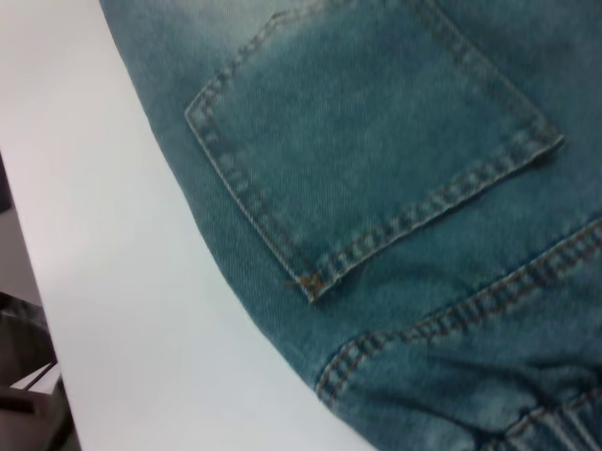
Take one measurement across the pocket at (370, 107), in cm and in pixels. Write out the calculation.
Physical size ≈ 12.5 cm
Opposite edges: (233, 196), (471, 44)
Size in pixels = √((471 − 233)² + (196 − 44)²) = 282 px
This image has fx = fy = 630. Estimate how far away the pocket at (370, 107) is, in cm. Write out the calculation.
Depth = focal length × physical size ÷ size in pixels = 630 × 12.5 ÷ 282 = 27.9 cm
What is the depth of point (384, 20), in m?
0.298
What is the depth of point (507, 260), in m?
0.246
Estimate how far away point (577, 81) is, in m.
0.261
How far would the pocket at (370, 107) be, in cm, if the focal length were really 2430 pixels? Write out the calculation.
Depth = focal length × physical size ÷ size in pixels = 2430 × 12.5 ÷ 282 = 107.7 cm
